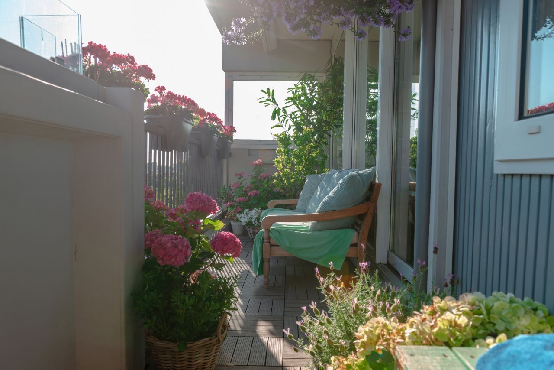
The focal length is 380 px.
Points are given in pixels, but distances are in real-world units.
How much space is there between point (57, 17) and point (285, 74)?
5191 mm

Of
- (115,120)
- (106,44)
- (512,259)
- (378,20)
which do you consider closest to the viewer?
(512,259)

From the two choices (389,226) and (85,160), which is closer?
(85,160)

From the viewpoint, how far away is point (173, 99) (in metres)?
2.93

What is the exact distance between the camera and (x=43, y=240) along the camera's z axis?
4.33 ft

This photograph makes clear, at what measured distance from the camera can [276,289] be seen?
9.47 ft

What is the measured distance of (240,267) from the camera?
3.51m

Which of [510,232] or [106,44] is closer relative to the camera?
[510,232]

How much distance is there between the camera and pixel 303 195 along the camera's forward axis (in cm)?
385

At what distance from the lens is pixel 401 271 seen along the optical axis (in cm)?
250

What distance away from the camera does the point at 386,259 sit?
2867 mm

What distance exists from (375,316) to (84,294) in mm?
1148

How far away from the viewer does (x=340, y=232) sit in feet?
9.05

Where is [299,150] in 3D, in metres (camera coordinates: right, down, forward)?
(0.28, -0.43, 4.75)

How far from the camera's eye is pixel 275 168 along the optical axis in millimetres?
6305

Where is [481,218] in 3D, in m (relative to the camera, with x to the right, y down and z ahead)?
(0.74, 0.12, 1.36)

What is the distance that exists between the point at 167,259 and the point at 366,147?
2605 millimetres

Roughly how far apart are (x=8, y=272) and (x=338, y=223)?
2.07 m

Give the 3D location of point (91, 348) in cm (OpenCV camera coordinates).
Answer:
(-76, 67, 154)

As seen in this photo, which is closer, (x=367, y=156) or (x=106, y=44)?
(x=106, y=44)

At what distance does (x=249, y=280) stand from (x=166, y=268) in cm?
153

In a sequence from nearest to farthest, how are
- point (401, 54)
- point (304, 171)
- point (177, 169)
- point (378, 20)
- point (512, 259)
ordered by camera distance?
1. point (512, 259)
2. point (378, 20)
3. point (401, 54)
4. point (177, 169)
5. point (304, 171)

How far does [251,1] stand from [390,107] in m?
1.41
